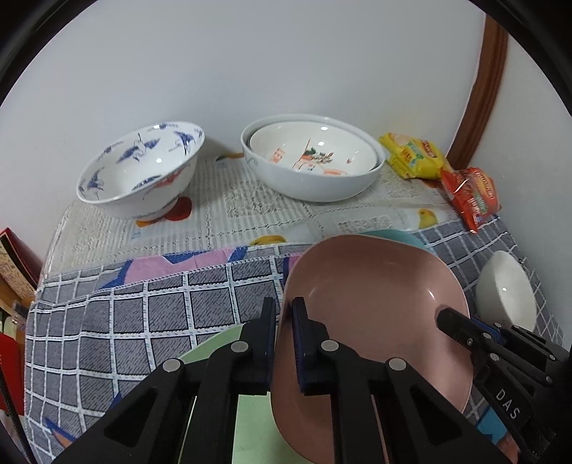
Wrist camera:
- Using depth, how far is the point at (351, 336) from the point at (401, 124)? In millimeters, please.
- 482 mm
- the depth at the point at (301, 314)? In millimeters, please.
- 102 mm
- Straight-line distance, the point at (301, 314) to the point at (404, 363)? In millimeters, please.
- 53 mm
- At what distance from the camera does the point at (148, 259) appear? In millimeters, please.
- 202 mm
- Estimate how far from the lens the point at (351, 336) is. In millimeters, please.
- 132 mm
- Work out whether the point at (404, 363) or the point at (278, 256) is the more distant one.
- The point at (278, 256)
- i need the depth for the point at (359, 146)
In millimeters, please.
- 299 mm
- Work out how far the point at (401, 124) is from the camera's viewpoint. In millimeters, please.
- 388 mm
